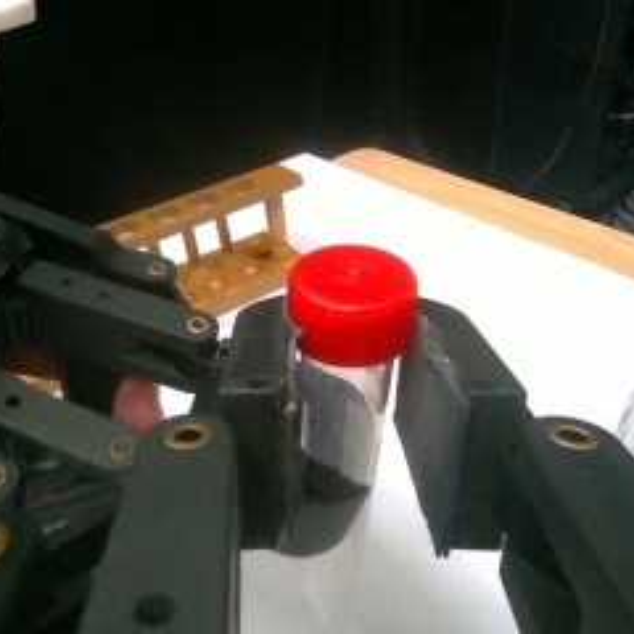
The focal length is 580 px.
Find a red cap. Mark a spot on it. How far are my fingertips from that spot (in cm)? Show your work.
Where the fingertips would meet: at (334, 349), depth ≈ 11.2 cm
Red cap: at (350, 283), depth ≈ 8.0 cm
Forward = object depth − fingertip depth = 8.0 − 11.2 = -3.2 cm
Right of the fingertips ≈ 0.0 cm
Down from the fingertips ≈ -1.1 cm
Total distance = √(forward² + right² + down²) = √((-3.2)² + 0.0² + (-1.1)²) = 3.4 cm
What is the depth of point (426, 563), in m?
0.264
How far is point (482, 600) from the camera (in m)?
0.248
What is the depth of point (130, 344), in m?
0.144
